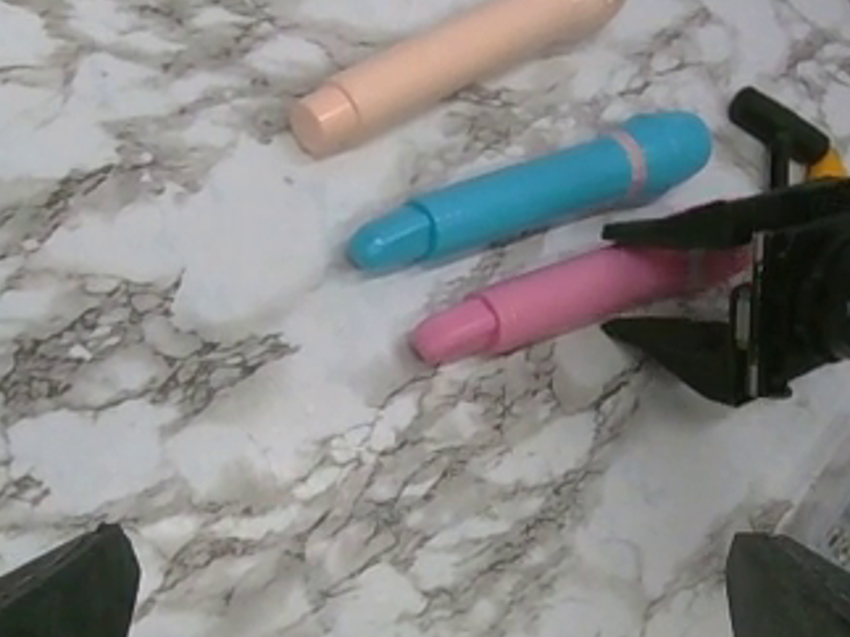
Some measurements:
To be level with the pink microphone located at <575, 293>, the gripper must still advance 29.9 centimeters.
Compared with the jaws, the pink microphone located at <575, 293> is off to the right.
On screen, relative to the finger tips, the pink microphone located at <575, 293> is higher.
